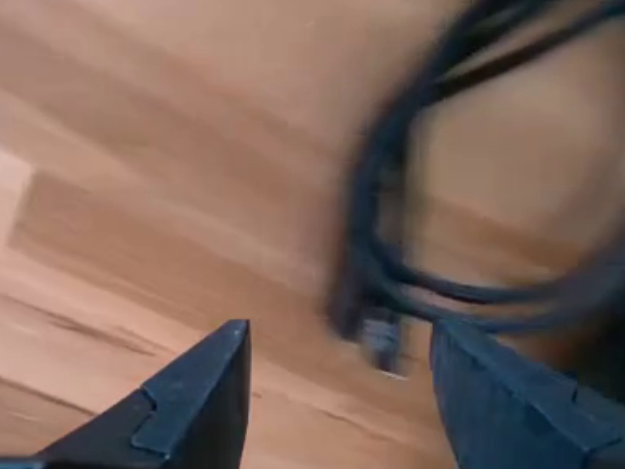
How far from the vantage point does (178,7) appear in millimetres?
151

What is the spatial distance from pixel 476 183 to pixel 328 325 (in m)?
0.073

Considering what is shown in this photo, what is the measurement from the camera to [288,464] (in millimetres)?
231

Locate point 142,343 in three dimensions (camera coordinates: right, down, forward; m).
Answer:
(-0.065, 0.041, 0.201)

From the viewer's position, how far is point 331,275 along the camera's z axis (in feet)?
0.626

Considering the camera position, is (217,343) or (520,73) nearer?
(217,343)

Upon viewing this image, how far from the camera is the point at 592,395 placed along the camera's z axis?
0.073 m

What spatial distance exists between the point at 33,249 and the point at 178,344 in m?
0.062

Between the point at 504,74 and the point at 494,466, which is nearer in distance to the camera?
the point at 494,466

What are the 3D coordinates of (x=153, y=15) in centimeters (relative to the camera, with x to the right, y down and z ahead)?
(-4.5, -6.2, 15.2)

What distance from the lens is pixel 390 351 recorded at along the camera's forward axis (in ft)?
0.641

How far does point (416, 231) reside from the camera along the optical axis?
0.185 m

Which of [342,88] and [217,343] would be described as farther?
[342,88]

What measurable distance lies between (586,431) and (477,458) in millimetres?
26

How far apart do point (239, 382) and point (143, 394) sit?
0.020 metres

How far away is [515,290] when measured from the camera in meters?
0.194

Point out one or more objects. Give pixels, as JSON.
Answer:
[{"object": "blurred black cable coil", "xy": [504, 165]}]

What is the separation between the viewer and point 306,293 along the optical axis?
19.4 centimetres
